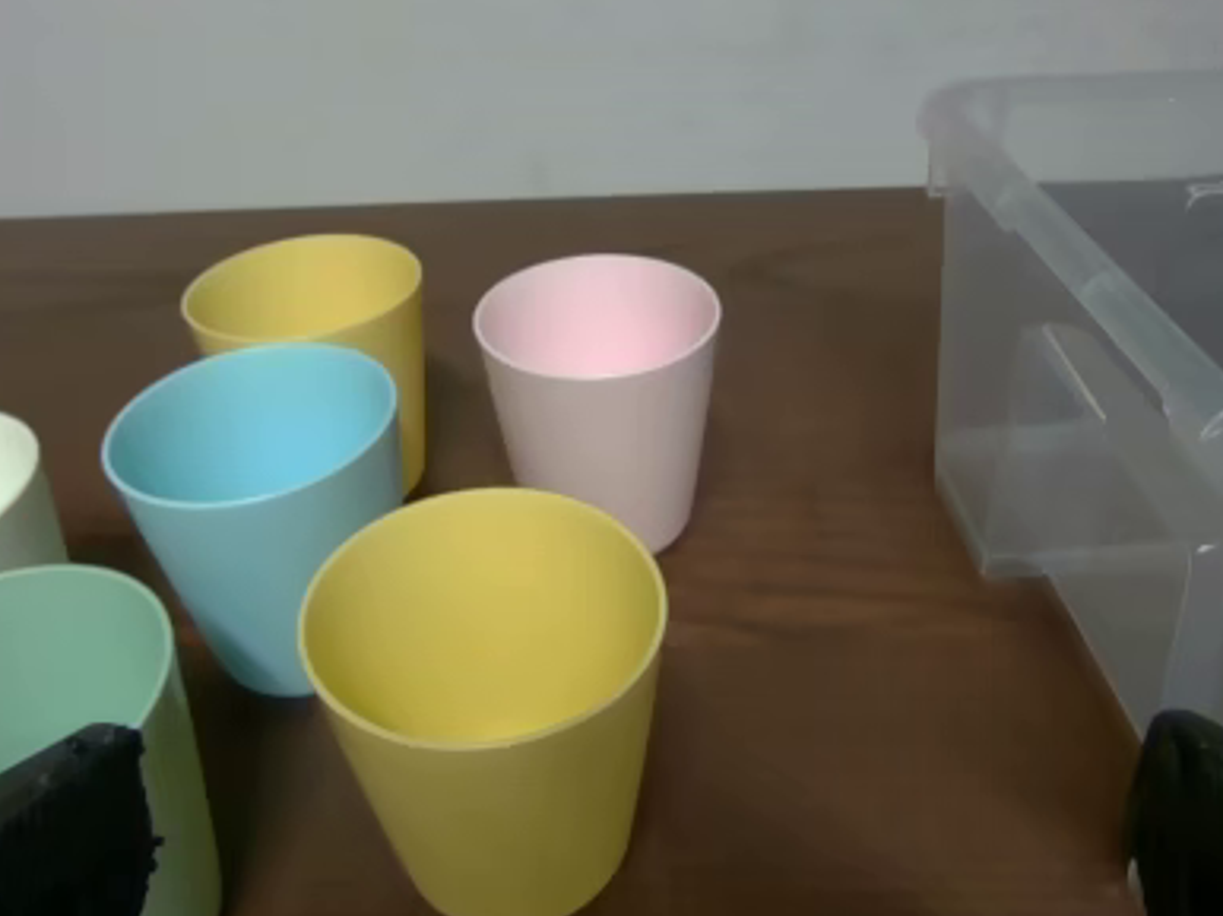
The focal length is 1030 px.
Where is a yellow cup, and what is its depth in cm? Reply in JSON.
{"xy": [489, 600], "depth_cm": 25.2}
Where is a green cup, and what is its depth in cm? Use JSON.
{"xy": [30, 654], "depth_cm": 23.2}
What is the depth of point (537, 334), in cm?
34.8
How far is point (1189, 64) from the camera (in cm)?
54.9
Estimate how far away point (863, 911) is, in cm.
24.4
